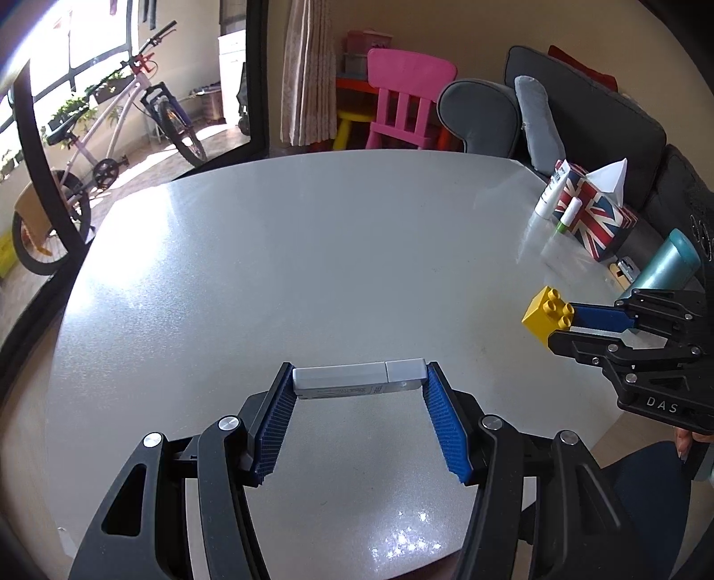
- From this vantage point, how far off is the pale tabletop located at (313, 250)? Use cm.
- Close to 27.2 cm.
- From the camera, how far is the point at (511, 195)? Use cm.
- 41.0 cm from the camera.
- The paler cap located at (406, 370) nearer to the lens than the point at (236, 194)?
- yes
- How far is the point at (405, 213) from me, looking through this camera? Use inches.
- Somewhere near 12.8 in.
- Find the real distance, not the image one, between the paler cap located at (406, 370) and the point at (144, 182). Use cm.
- My estimate is 186.6 cm.
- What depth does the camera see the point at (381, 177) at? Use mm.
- Estimated at 381 mm.
